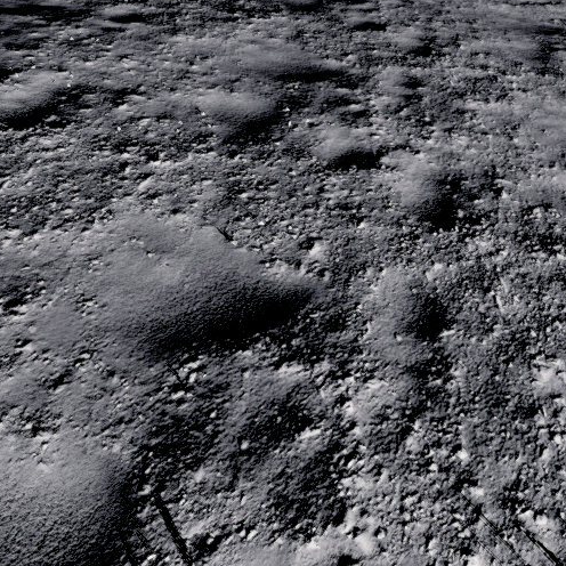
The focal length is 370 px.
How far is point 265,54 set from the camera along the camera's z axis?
17.6 feet

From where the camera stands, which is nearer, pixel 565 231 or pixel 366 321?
pixel 366 321

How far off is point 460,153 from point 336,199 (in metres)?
1.90

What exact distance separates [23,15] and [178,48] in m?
2.16

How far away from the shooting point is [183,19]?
18.7ft

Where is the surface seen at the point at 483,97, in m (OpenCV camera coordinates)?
(2.81, -2.58, 5.53)

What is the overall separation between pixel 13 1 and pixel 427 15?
6970mm

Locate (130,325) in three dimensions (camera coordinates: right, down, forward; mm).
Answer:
(-1005, 289, 2340)

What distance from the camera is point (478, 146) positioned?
4.60 meters

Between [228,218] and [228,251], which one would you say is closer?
[228,251]

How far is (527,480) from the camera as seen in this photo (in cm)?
213

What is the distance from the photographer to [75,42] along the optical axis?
4.74 meters

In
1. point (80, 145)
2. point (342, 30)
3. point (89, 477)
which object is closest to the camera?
point (89, 477)

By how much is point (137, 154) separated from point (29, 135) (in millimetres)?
1019

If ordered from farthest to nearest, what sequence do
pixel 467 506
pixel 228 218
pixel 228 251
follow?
pixel 228 218, pixel 228 251, pixel 467 506

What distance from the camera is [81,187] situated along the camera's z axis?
3.09 metres

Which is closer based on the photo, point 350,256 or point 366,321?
point 366,321

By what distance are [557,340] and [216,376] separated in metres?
2.57

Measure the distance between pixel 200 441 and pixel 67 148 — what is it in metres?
2.98

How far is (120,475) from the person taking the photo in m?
1.80

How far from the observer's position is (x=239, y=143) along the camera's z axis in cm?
388

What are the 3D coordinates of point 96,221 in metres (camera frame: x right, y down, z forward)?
(-1.48, -0.47, 2.87)

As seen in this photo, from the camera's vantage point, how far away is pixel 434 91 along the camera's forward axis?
17.7 feet
